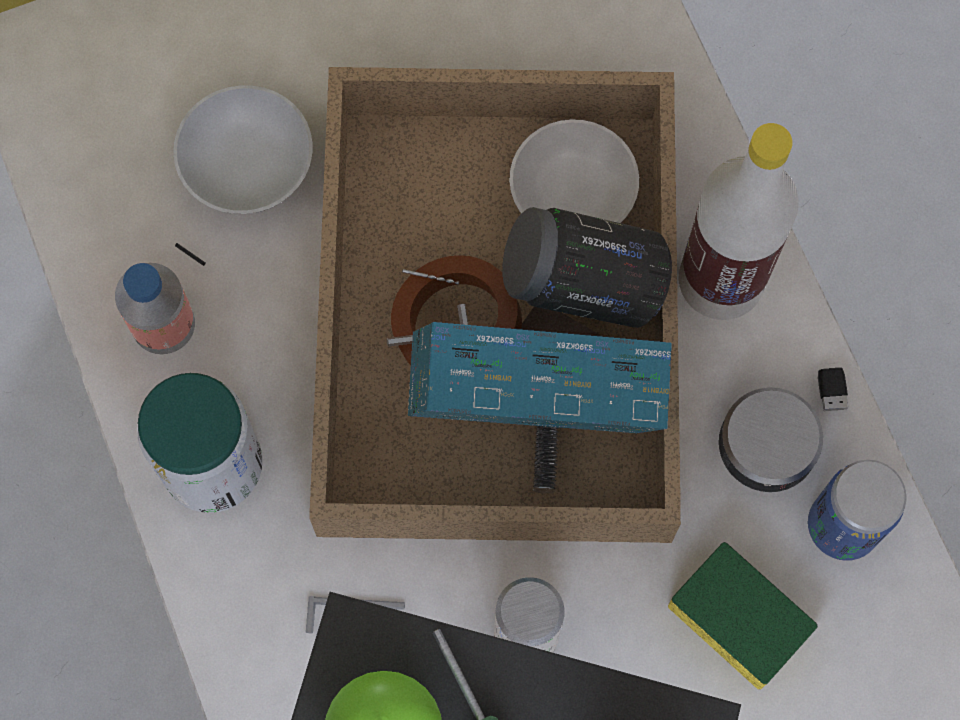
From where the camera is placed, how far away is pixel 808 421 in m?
1.615

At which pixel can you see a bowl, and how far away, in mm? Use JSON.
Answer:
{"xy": [243, 149], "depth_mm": 1720}

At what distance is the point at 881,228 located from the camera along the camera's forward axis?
239.0cm

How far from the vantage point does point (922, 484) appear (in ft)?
7.527

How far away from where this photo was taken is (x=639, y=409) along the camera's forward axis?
60.28 inches

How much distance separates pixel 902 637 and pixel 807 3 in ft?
3.692

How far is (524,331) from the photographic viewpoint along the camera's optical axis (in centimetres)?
151.4

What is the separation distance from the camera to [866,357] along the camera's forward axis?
7.680 feet

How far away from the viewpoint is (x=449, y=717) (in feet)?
4.235

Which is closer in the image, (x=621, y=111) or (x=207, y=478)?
(x=207, y=478)

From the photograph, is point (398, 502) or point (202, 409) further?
point (398, 502)

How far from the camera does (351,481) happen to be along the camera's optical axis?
1632 mm

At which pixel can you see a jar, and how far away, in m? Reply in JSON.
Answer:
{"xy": [857, 509], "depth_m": 1.510}

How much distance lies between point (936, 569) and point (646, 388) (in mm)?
305

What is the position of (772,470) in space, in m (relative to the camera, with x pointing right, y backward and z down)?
(0.244, -1.602, 0.092)

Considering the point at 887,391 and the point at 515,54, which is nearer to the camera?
the point at 515,54

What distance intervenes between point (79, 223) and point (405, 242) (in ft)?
0.953

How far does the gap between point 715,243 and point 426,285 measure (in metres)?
0.258

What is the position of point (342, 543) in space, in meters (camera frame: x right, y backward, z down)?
(-0.116, -1.619, 0.155)
